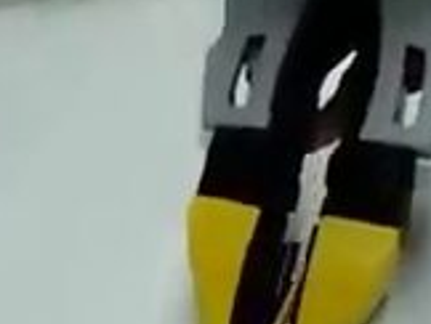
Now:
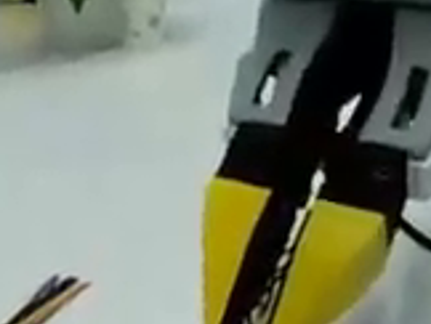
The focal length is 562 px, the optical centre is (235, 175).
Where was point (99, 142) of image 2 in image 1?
[196, 74]
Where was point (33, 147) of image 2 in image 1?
[114, 83]
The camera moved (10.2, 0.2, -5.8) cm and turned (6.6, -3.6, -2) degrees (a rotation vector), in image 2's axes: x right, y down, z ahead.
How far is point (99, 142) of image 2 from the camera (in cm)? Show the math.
Same point in image 1: (196, 74)
Lens distortion: small
Corrected for the turn = (196, 74) rotated by (-6.6, 3.6, 2) degrees = (234, 139)
Disparity in x = 234 − 99 = 135 px
Pixels from centre = 234 − 235 = -1 px
Depth = (focal length × move right − pixels from centre × move ahead) / disparity = (562 × 10.2 − (-1) × (-5.8)) / 135 = (5732.4 − 5.8) / 135 = 5726.6 / 135 = 42.4 cm
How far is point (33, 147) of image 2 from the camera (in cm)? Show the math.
Same point in image 1: (114, 83)
Lens distortion: too large to triangulate
Estimated depth ≈ 41.0 cm
